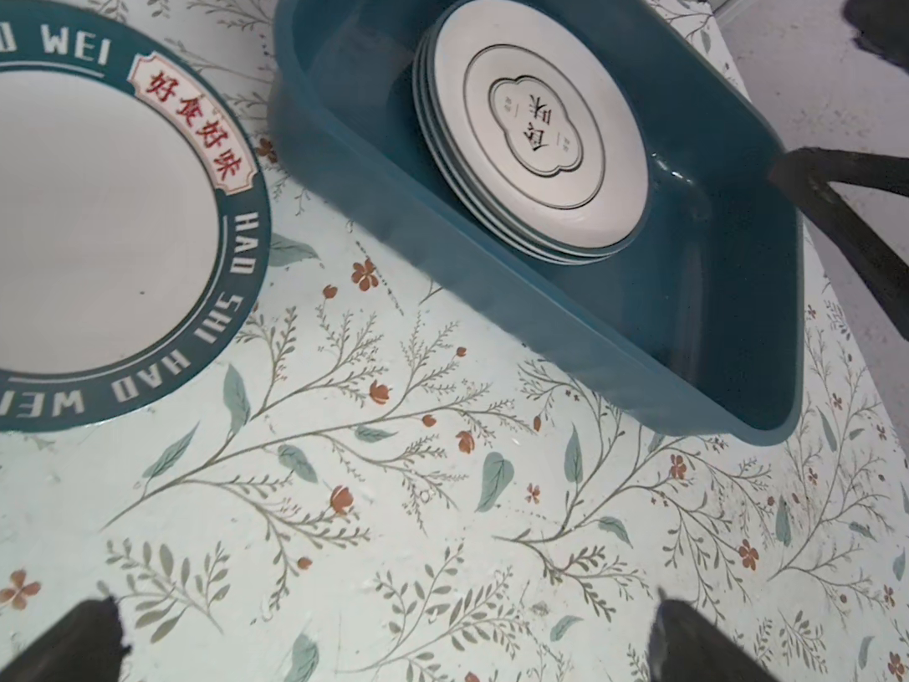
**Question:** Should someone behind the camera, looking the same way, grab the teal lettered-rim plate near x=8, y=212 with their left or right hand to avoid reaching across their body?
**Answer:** Left

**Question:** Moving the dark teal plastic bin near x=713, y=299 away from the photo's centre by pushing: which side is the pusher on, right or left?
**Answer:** Left

